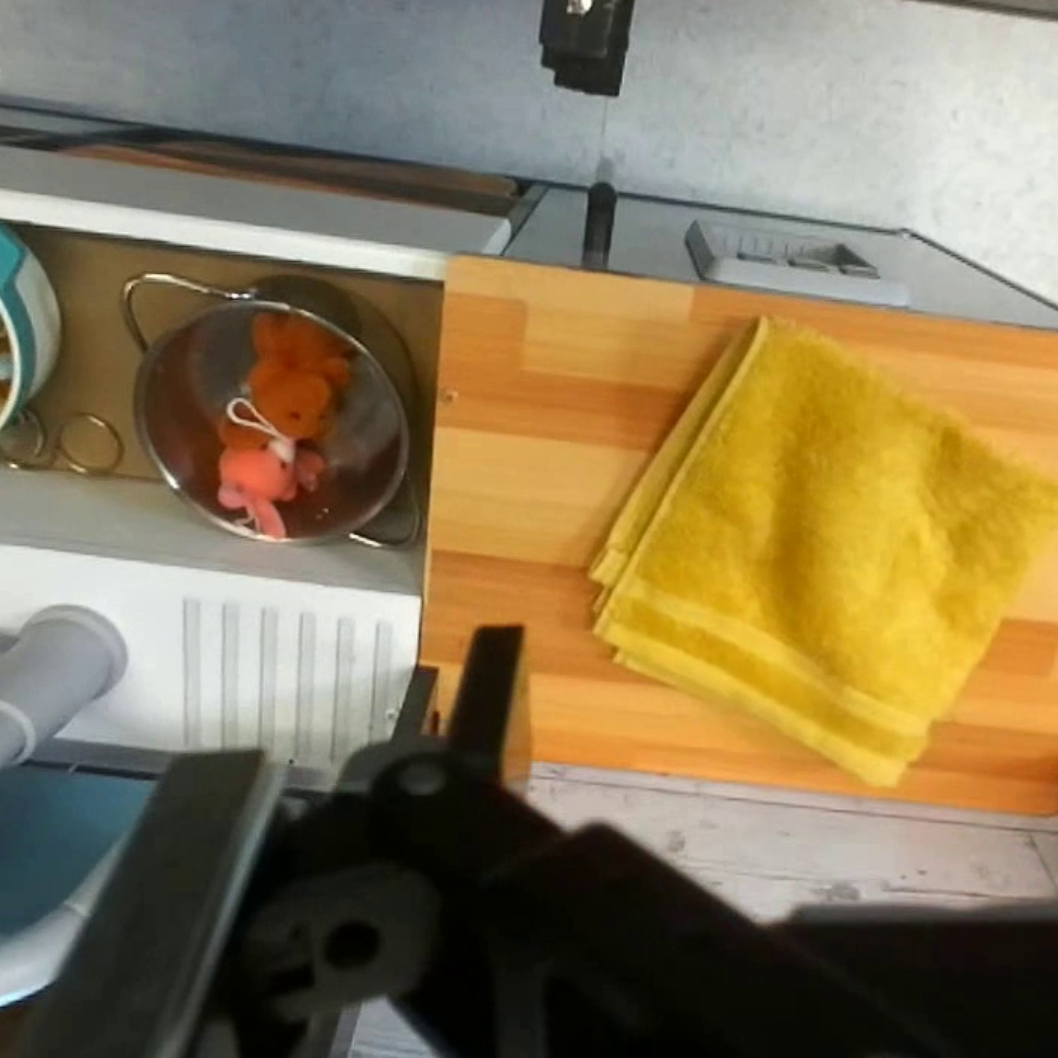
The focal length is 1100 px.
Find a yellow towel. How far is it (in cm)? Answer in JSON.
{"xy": [828, 532], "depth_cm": 48.5}
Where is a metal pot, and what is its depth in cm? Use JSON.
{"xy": [199, 359], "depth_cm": 53.8}
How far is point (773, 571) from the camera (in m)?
0.50
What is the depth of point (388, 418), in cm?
56.0
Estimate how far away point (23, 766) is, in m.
0.52
